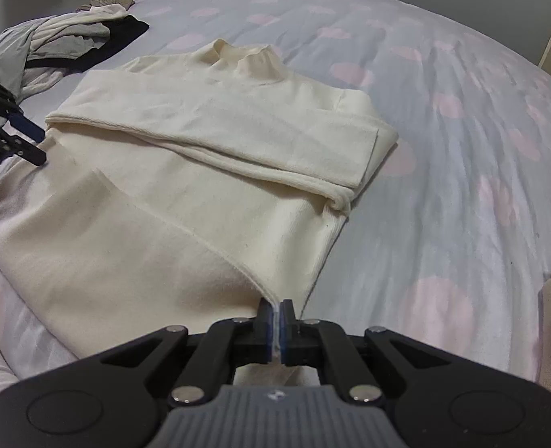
How far away does the spot at pixel x=210, y=58 sit from the point where this was shot? Report lengths in centimeters.
Answer: 38.2 cm
Find the depth of the dotted bedsheet at x=443, y=165. Report lengths in centimeters.
Answer: 29.3 cm
What's the z-distance of the spot at pixel x=321, y=70 from the camera? Report lengths in centimeters.
Answer: 39.5 cm
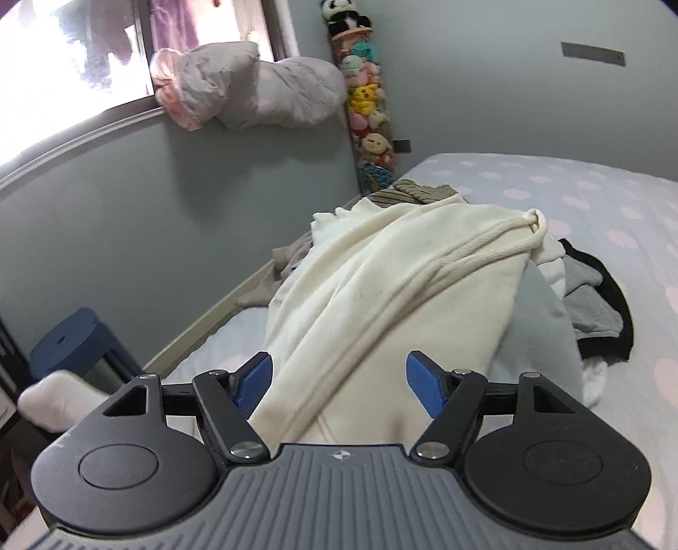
How far away does the cream garment at x=382, y=296 sit from the point where this was shot? Report lengths in centimeters.
Answer: 19.9 cm
Find the depth of the spot at pixel x=448, y=147. Report lengths in centimeters.
Answer: 181.0 cm
What's the z-distance of the spot at pixel x=225, y=162 from the camera? Report lengths in centimeters.
Answer: 119.9 cm
